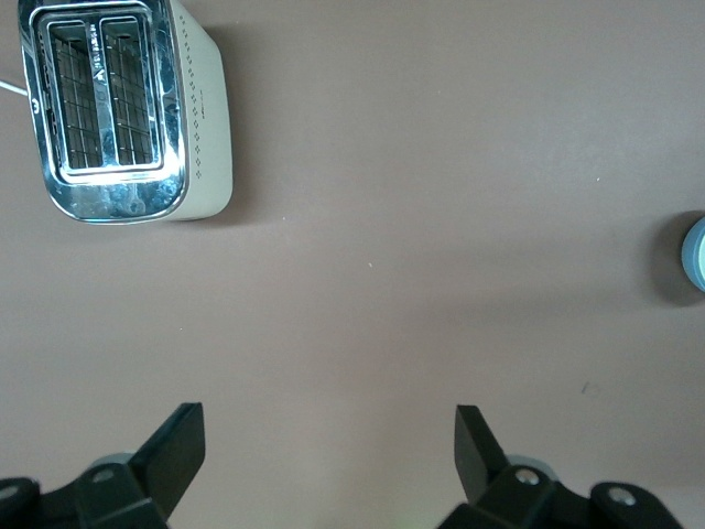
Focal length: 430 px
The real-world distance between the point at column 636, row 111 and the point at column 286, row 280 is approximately 53.3cm.
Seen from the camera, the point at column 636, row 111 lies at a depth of 57.4cm.
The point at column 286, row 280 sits 61.4cm from the camera.
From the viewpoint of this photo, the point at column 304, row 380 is 63.5cm away.
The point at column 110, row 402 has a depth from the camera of 64.4cm.
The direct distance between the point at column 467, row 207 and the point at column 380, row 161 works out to 13.7cm.
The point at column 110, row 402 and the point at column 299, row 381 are 29.1cm apart.
